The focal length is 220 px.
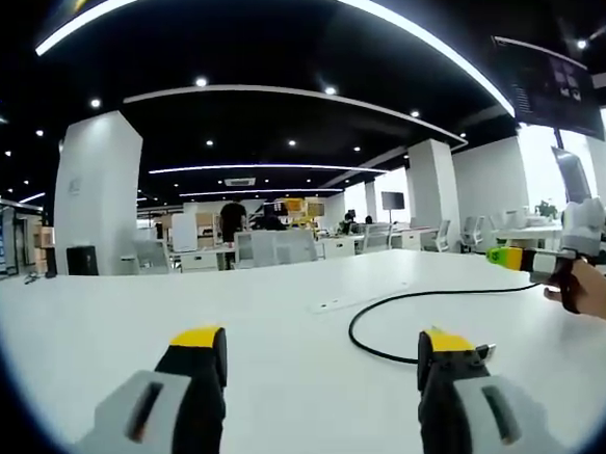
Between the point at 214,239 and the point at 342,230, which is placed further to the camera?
the point at 342,230

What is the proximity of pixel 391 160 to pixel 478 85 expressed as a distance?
3.405m

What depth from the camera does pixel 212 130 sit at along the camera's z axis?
11.465 feet

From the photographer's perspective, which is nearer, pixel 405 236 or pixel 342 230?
pixel 405 236

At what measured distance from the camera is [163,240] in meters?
1.909

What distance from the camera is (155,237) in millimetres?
2092

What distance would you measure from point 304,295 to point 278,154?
4791 millimetres

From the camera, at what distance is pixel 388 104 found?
2987 millimetres

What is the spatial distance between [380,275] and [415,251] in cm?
52.0

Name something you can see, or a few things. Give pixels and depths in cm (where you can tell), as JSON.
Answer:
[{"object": "flat white strip", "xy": [341, 303], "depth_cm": 43.4}, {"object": "black data cable", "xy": [383, 301]}, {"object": "white table", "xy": [125, 323]}]

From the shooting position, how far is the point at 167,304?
0.444 m

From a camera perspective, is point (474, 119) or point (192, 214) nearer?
point (192, 214)

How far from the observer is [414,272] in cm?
61.6

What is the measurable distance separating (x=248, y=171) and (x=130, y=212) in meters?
3.199

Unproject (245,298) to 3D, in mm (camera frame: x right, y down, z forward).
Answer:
(-144, 178, 514)

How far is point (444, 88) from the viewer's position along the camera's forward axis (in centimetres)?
229.7

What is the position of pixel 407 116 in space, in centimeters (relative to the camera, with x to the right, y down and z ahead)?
(173.0, -185.5, 302.5)

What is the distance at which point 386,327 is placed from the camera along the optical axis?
0.969 ft
